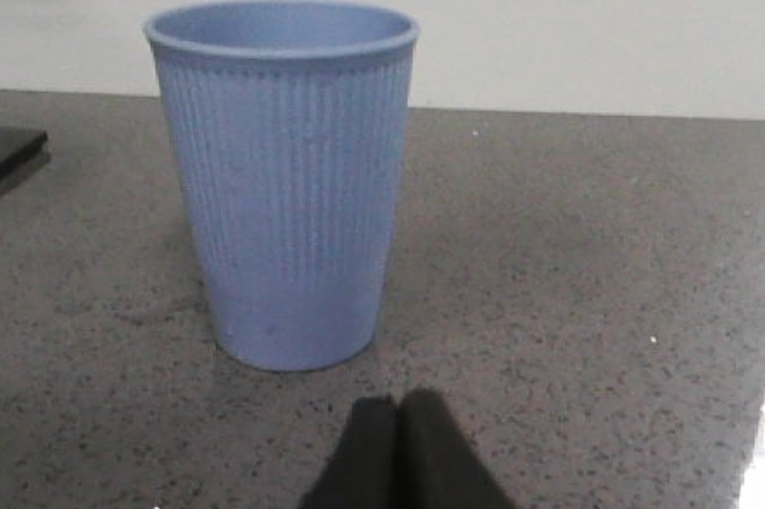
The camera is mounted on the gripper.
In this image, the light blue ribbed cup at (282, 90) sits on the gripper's left.
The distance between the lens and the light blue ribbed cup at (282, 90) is 22.6 centimetres.
